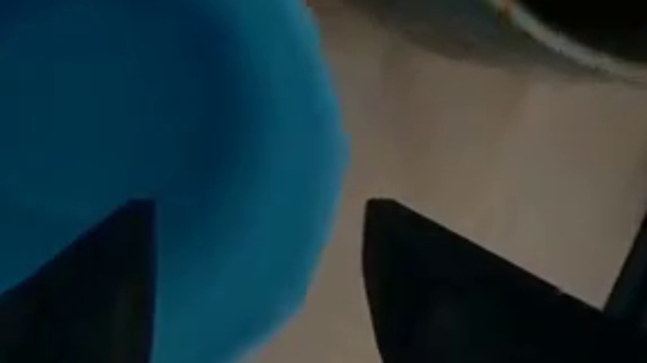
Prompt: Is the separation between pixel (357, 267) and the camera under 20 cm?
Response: No

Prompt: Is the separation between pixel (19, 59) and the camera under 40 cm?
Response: Yes

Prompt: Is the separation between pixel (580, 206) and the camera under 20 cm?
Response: No

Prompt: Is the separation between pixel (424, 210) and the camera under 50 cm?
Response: Yes

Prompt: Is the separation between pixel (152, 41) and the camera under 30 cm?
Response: Yes

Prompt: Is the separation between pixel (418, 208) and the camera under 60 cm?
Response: Yes

